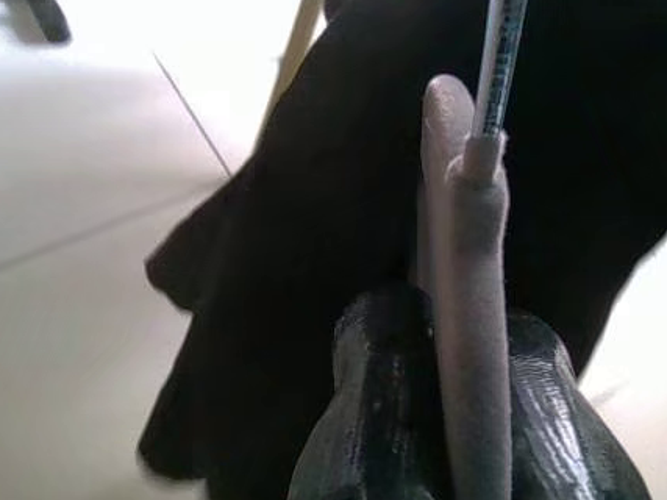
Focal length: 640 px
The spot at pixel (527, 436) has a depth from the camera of 0.059 m.
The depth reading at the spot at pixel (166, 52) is 1.040 m.
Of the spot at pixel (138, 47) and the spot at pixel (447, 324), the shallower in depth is the spot at pixel (447, 324).
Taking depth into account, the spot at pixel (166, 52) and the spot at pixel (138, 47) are 0.045 m apart.
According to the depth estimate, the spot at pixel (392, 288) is 0.078 m from the camera.
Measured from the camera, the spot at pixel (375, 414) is 0.061 m away.
